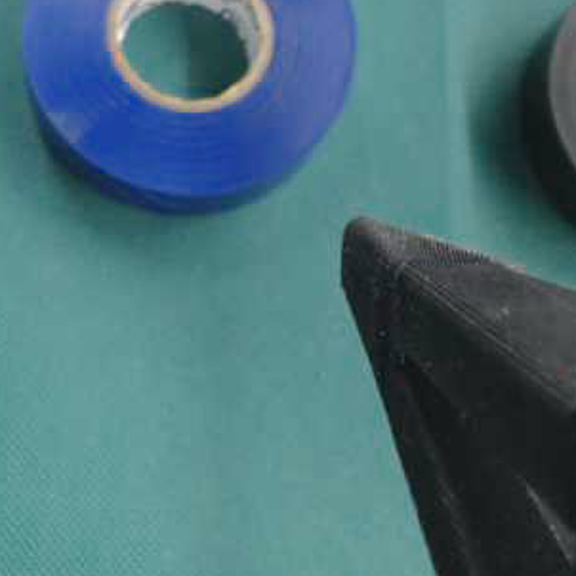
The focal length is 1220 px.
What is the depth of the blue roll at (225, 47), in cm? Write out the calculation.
Physical size ≈ 7.3 cm
Edge pixels: (23, 47), (353, 47)
Size in pixels = 353 - 23 = 330 px
Distance = focal length · physical size / size in pixels = 1220 · 7.3 / 330 = 27.0 cm
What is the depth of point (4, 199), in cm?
27.0
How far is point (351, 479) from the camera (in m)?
0.259
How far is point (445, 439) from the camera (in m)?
0.133
